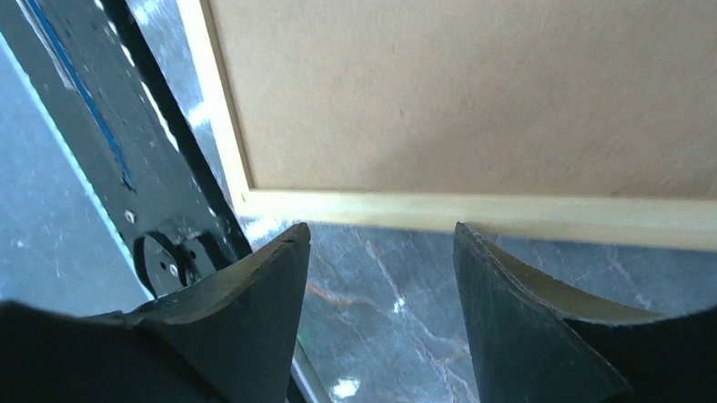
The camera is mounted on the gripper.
Give the depth of the wooden strip near (695, 225) relative to the camera. Answer in a sentence.
Answer: The wooden strip near (695, 225) has a depth from the camera of 13 cm.
How far to the left or right of where the gripper is pointing is the wooden strip near (695, 225)? Answer in a sentence.
Answer: Relative to the jaws, the side-to-side position of the wooden strip near (695, 225) is 10 cm right.
